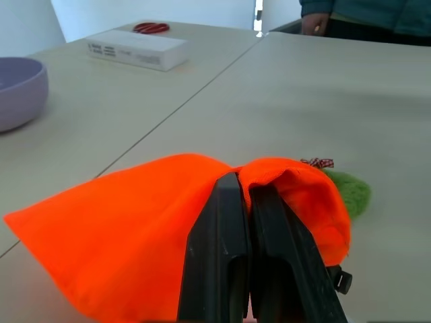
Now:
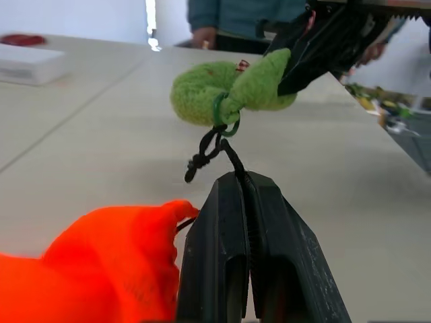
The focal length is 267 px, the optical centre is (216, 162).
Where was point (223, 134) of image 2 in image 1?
moved
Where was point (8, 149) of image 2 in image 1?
[143, 123]
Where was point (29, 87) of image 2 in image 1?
[157, 71]
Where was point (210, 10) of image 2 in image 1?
out of view
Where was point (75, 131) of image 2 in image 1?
[193, 113]
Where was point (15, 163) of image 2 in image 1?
[148, 136]
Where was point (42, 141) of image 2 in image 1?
[167, 120]
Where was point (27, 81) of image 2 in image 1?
[156, 65]
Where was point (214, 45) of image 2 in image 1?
[325, 30]
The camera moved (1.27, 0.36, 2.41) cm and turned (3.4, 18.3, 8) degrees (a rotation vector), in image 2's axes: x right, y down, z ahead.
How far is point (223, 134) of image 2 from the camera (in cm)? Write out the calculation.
In image 1: it moved, so can't triangulate
Estimated depth ≈ 14.3 cm
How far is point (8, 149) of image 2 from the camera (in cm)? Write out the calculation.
In image 1: (143, 123)
Lens distortion: too large to triangulate
Estimated depth ≈ 24.8 cm
